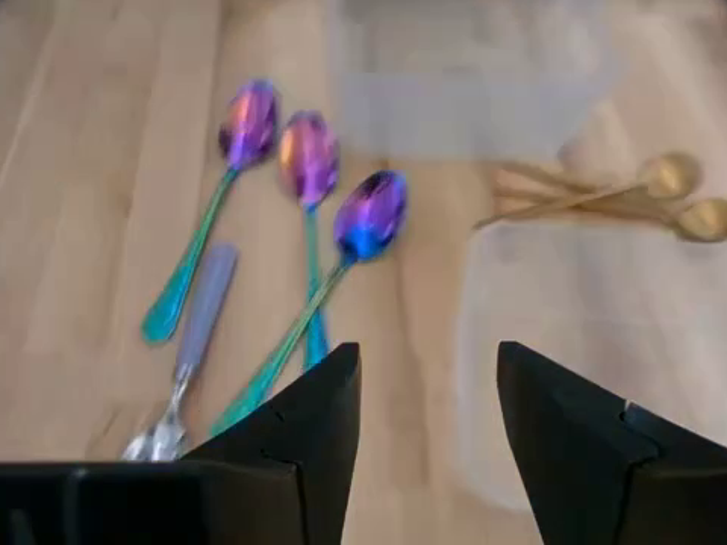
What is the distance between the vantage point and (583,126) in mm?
403

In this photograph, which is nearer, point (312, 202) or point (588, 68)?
point (312, 202)

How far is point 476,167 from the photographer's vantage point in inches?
14.77

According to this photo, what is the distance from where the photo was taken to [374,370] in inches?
11.64

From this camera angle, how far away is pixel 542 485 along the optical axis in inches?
3.25

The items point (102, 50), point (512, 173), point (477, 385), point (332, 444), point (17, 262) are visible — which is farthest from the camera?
point (102, 50)

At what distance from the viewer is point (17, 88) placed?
0.401 m

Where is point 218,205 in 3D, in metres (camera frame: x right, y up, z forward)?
(-0.101, 0.047, 0.351)

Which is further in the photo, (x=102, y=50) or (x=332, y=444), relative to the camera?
(x=102, y=50)

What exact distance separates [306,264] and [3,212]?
20.9 cm

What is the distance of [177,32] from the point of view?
17.37 inches

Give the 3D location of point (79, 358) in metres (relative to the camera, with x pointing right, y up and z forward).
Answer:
(-0.165, -0.050, 0.294)

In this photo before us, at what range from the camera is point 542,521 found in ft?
0.273

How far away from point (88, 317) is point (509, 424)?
0.288m

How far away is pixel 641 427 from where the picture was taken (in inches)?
2.57

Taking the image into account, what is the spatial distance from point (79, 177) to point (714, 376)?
450mm

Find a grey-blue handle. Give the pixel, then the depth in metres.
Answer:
(199, 333), 0.300 metres

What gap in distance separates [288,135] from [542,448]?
0.308m
